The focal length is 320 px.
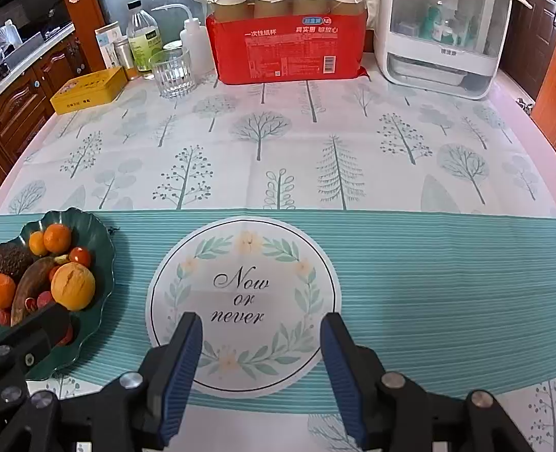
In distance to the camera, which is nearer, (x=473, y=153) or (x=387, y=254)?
(x=387, y=254)

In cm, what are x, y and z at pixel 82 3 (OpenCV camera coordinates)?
(-48.1, -57.4, 52.4)

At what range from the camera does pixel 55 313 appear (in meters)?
0.113

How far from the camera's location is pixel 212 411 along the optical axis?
0.801 ft

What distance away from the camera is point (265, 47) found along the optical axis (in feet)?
1.636

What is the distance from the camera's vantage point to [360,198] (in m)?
0.384

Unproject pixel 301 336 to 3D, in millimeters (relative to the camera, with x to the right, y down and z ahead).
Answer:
(23, 106, 286)

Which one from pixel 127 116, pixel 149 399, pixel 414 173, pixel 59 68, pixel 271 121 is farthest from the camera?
pixel 59 68

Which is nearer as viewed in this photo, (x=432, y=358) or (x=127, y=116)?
(x=432, y=358)

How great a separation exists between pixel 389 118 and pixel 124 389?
20.76 inches

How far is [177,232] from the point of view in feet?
1.200

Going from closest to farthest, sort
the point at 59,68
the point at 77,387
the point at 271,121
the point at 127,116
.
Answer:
the point at 77,387 → the point at 271,121 → the point at 127,116 → the point at 59,68

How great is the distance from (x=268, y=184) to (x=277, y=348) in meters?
0.210

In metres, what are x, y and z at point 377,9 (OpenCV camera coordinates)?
(0.195, -0.412, 0.471)

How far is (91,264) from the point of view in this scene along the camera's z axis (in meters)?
0.333

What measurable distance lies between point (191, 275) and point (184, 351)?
0.245m

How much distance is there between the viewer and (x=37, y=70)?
115.9 centimetres

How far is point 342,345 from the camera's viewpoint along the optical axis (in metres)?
0.098

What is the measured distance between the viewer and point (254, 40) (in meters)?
0.484

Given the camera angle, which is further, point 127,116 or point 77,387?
point 127,116

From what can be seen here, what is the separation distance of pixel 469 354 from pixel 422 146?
314 millimetres

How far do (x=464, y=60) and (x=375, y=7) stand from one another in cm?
19.5

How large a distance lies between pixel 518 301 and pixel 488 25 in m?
0.492
